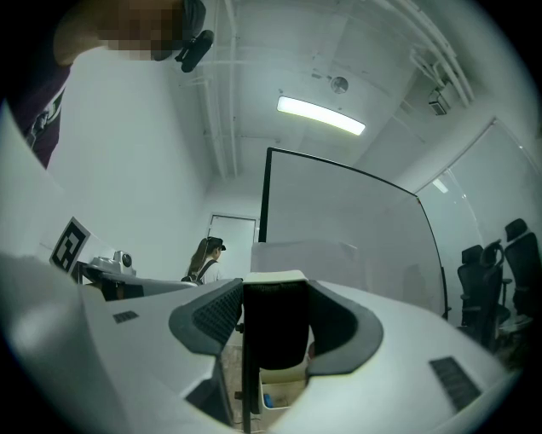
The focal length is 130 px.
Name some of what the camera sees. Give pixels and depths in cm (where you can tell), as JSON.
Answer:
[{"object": "eraser", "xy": [273, 327], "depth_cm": 8.7}, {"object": "cream whiteboard box", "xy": [286, 391]}]

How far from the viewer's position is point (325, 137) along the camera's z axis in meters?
2.24

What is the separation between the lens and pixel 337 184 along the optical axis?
1.636 ft

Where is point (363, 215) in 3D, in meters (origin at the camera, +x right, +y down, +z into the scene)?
(0.367, -0.007, 0.446)

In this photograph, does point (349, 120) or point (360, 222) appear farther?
point (349, 120)

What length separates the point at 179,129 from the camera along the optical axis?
139.6cm

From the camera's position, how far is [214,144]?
2.10 meters

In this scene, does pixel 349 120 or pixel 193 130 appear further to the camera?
pixel 193 130

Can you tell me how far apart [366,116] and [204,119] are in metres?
2.98

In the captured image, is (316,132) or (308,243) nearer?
(308,243)

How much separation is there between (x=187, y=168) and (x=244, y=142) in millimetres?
1232

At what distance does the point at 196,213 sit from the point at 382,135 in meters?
4.14

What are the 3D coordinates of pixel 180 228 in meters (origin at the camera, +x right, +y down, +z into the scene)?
(-1.520, 0.186, 1.898)

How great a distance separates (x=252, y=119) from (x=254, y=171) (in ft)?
4.23

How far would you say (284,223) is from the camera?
1.210 ft

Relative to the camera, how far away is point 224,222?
2.60 m

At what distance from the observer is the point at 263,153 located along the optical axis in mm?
2644

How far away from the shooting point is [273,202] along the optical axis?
396mm
